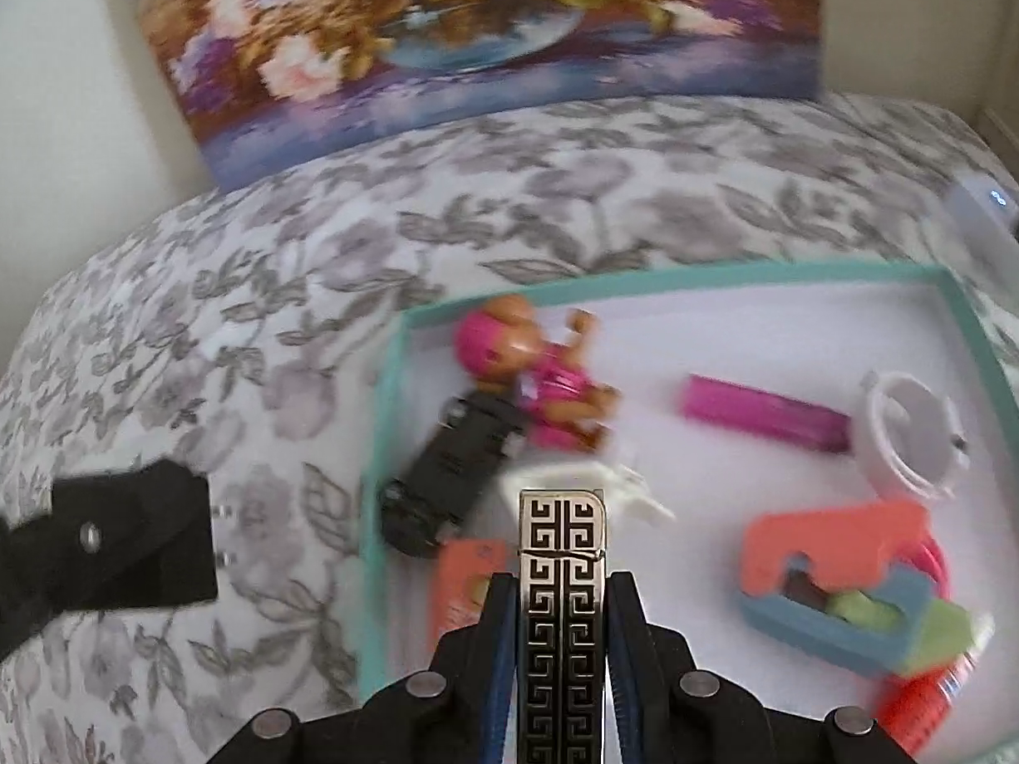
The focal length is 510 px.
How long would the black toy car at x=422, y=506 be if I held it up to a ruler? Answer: 7.6 centimeters.
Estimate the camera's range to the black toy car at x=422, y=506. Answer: The camera is 19.9 centimeters from the black toy car at x=422, y=506.
